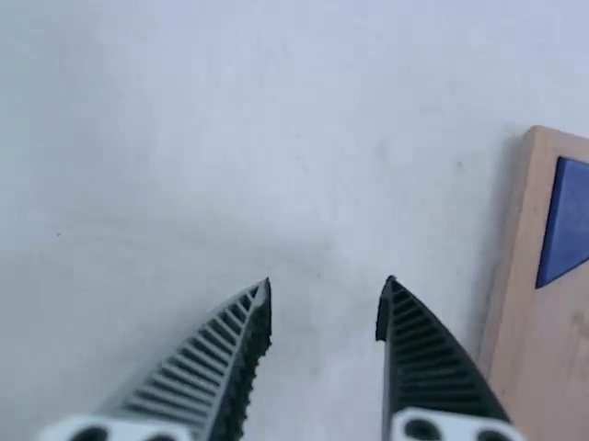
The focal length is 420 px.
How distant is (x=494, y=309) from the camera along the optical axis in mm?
139

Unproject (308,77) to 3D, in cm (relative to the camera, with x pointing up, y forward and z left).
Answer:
(4.8, 14.6, -0.8)

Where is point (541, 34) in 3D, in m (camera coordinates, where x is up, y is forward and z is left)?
(0.063, 0.146, -0.090)

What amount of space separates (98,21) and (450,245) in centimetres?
14.3

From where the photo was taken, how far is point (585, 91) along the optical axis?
0.481 feet

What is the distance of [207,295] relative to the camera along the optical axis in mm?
144

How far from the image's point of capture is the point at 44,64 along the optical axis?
0.467ft

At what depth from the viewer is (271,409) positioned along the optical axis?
13.8 cm

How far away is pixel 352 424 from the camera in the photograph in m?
0.137

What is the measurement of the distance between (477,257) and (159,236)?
109 millimetres

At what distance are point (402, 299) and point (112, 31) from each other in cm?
12.9

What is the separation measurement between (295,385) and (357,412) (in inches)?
0.86

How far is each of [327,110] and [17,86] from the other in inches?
4.14

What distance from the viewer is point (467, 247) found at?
0.471 ft

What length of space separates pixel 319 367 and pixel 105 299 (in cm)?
7.6

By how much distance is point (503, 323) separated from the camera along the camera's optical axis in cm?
13.6

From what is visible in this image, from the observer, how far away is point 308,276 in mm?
144

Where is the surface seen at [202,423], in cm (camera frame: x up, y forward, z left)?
(-4.0, 8.1, 1.6)
